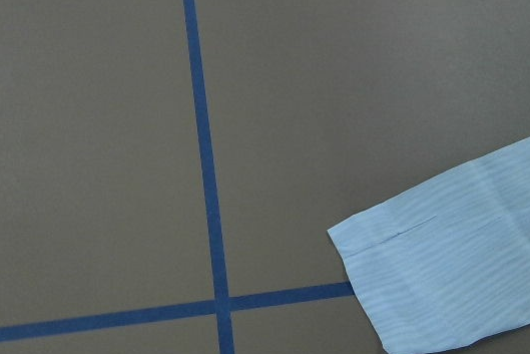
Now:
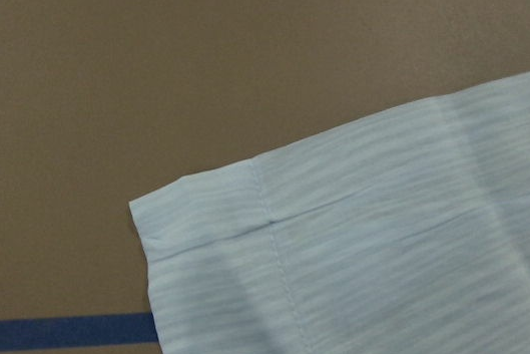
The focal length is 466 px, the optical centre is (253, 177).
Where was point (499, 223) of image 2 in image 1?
[513, 223]
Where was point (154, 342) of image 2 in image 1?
[350, 295]
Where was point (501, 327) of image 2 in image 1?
[520, 274]
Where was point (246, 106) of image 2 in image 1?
[376, 176]
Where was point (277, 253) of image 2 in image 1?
[404, 248]
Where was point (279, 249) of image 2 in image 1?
[405, 246]
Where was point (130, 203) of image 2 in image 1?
[328, 230]
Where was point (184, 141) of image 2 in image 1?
[348, 197]
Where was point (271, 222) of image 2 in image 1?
[398, 233]
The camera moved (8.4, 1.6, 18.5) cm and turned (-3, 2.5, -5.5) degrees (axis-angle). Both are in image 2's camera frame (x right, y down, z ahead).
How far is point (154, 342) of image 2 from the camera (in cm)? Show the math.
In image 1: (350, 295)
Lens distortion: small
With the camera's turn undone = (350, 295) rotated by (3, -2.5, 5.5) degrees = (318, 276)
Parallax in x = 318 - 154 = 164 px
Pixels from centre = 318 - 253 = 65 px
Depth = (focal length * move right - pixels from centre * move ahead) / parallax = (466 * 8.4 - 65 * 18.5) / 164 = (3914.4 - 1202.5) / 164 = 2711.9 / 164 = 16.5 cm
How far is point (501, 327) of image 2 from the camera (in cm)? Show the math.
In image 1: (520, 274)
Lens distortion: small
With the camera's turn undone = (520, 274) rotated by (3, -2.5, 5.5) degrees = (482, 270)
Parallax in y = 270 - 327 = -57 px
Pixels from centre = 270 - 177 = 93 px
Depth = (focal length * move down - pixels from centre * move ahead) / parallax = (466 * 1.6 - 93 * 18.5) / (-57) = (745.6 - 1720.5) / (-57) = -974.9 / (-57) = 17.1 cm
